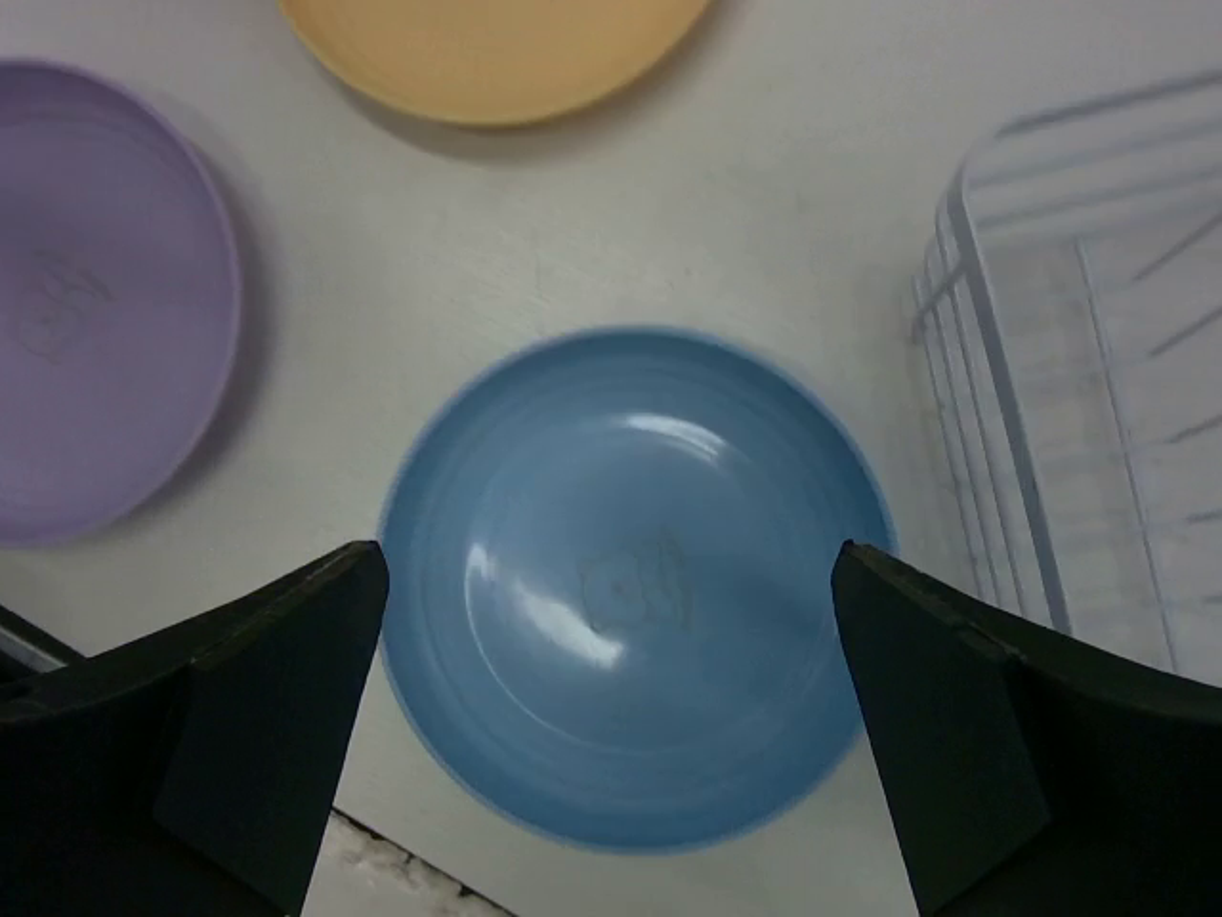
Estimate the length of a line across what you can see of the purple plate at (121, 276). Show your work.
Physical span ≈ 17.5 cm
Edge pixels: (120, 88), (120, 516)
Span in pixels = 516 - 88 = 428 px
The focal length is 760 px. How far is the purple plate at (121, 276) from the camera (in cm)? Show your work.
Distance from the camera = focal length × physical span / span in pixels = 760 × 17.5 / 428 = 31.1 cm
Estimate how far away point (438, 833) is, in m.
0.308
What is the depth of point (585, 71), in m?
0.301
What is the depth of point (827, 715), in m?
0.288
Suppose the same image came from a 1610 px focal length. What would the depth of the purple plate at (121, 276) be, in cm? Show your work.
Distance from the camera = focal length × physical span / span in pixels = 1610 × 17.5 / 428 = 65.8 cm
